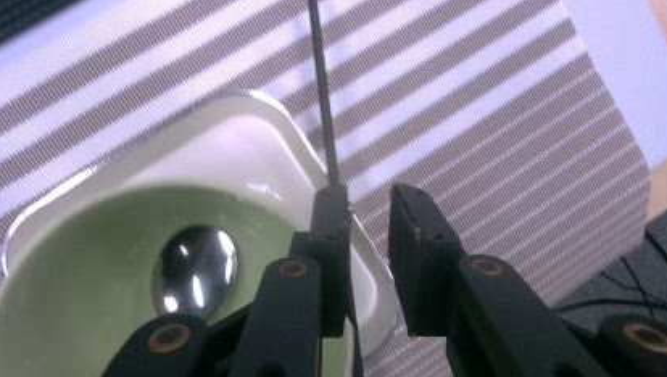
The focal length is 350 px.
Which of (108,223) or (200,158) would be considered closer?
(108,223)

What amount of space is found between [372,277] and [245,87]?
12.4 centimetres

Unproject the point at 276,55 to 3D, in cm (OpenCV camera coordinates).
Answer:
(-3.0, -7.1, 18.7)

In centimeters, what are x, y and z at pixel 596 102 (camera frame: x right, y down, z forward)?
(15.8, -5.2, 20.6)

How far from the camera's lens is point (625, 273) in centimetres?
95.4

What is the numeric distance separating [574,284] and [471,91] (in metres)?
0.155

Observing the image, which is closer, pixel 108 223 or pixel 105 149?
pixel 108 223

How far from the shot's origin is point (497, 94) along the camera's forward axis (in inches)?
7.89

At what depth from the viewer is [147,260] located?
0.167m

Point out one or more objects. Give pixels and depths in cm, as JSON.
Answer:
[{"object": "chopstick", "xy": [323, 99], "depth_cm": 18.8}]

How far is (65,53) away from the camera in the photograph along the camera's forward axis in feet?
0.578

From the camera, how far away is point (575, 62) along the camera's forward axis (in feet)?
0.669

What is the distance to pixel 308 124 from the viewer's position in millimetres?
190

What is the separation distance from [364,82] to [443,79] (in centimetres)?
4.5

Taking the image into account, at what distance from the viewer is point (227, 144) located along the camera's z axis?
0.601 feet

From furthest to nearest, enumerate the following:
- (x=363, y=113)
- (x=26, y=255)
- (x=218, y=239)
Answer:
1. (x=363, y=113)
2. (x=218, y=239)
3. (x=26, y=255)

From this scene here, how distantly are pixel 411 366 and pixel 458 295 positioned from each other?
16.9 cm

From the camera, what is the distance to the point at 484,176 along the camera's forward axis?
0.201 m
